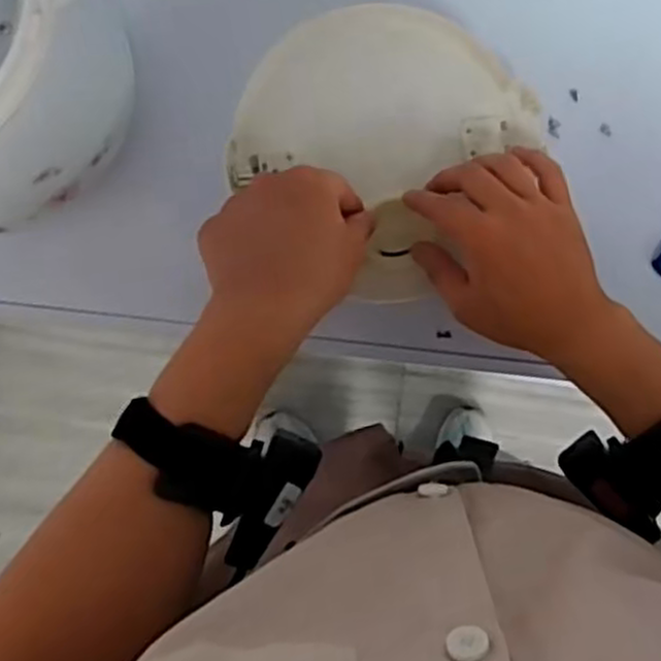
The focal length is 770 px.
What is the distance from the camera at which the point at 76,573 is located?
15.34 inches

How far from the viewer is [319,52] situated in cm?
53.3

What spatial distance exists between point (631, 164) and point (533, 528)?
0.34 meters

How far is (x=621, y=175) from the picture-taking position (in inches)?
22.74

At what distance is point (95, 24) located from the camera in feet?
1.70

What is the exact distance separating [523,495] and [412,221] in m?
0.21

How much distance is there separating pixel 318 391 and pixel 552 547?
1222 millimetres

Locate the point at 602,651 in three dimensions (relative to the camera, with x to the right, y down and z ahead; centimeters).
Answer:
(9.6, 11.0, 27.9)

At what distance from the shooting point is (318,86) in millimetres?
543

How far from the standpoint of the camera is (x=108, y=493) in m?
0.40

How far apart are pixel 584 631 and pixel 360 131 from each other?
1.237 ft

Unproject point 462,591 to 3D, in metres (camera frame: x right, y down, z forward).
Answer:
(0.054, 0.100, 0.318)

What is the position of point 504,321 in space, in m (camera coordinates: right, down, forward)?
(0.109, -0.007, 0.474)

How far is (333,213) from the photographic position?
1.514 ft

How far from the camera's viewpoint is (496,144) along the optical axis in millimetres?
542

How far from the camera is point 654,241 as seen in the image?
0.57 m
